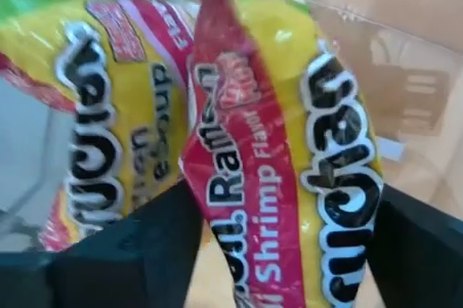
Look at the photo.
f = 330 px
* **end effector centering move for the green-edged Maruchan packet near column 128, row 93 (m; count left and up as positive):** [0.042, 0.033]
* **depth reading for the green-edged Maruchan packet near column 128, row 93 (m):** 0.089
